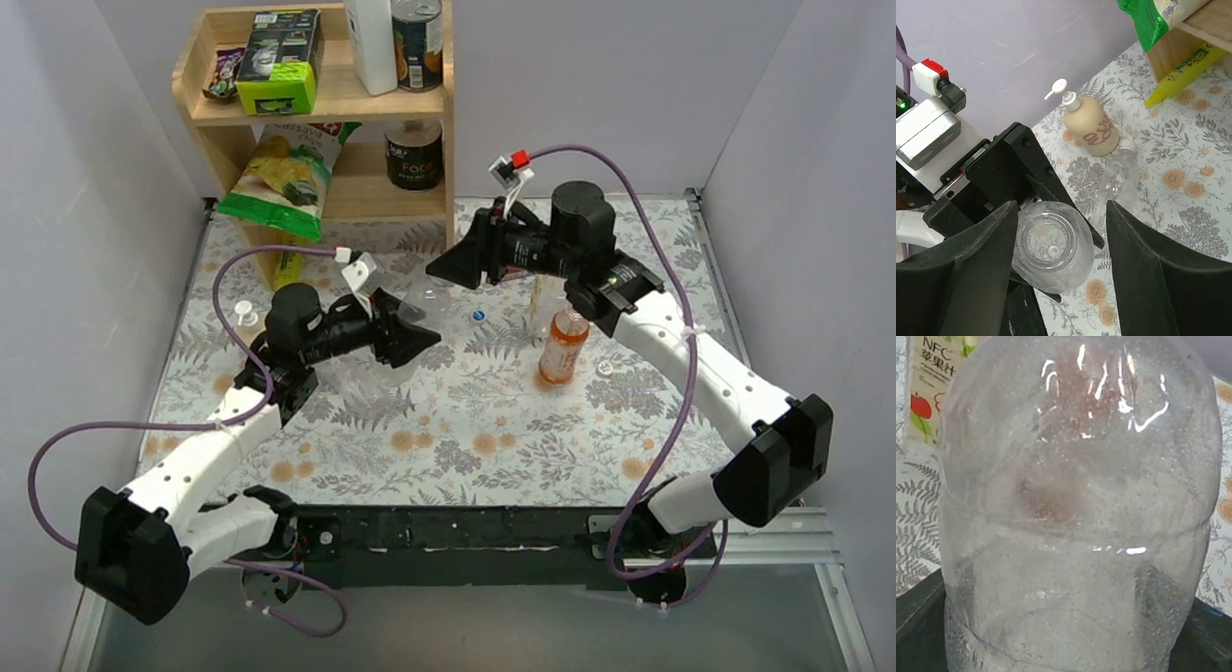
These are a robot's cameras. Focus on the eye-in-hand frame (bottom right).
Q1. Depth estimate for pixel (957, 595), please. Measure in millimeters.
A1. 93 mm.

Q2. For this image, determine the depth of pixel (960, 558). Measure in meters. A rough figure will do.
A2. 0.09 m.

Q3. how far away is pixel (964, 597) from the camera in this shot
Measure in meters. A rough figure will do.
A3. 0.09 m.

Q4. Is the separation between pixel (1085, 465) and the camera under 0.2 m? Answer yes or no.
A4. Yes.

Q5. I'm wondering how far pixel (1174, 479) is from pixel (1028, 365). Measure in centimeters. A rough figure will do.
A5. 3 cm.

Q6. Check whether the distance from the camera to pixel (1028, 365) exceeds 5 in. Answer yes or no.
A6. No.

